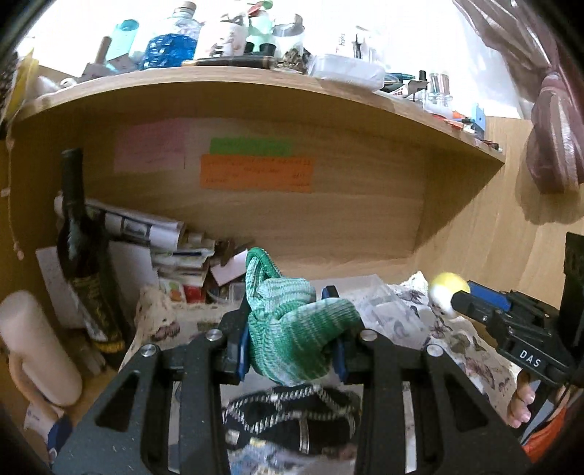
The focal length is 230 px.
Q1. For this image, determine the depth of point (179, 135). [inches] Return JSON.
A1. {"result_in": 12.8}

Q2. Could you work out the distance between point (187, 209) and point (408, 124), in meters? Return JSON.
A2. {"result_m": 0.378}

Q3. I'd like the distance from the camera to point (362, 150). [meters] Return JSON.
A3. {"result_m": 0.423}

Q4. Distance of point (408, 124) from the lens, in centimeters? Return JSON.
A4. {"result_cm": 22.3}

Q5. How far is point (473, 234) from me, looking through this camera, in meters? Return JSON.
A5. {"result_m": 0.364}

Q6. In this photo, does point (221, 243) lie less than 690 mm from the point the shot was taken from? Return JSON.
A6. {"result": true}

